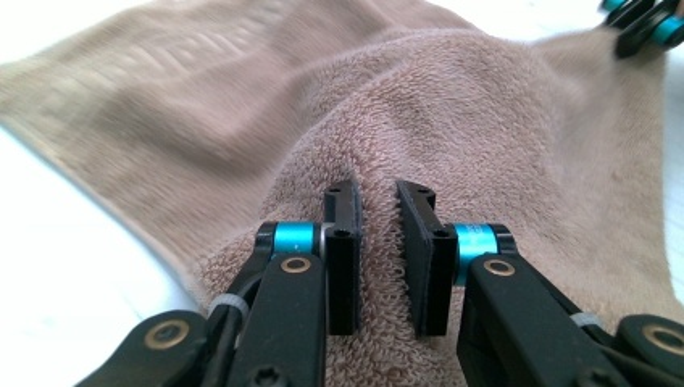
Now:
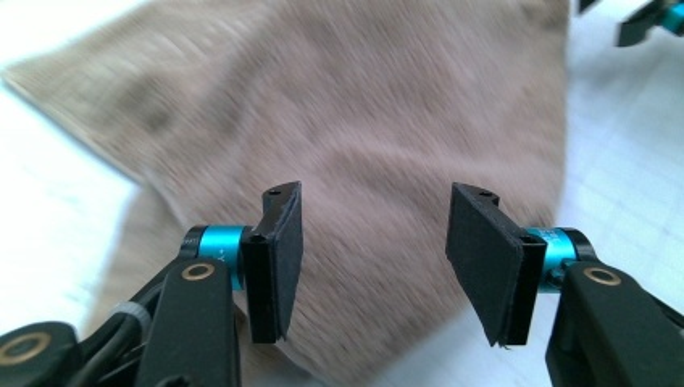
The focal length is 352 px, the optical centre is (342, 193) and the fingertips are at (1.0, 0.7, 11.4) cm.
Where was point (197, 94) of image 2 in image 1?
[177, 111]
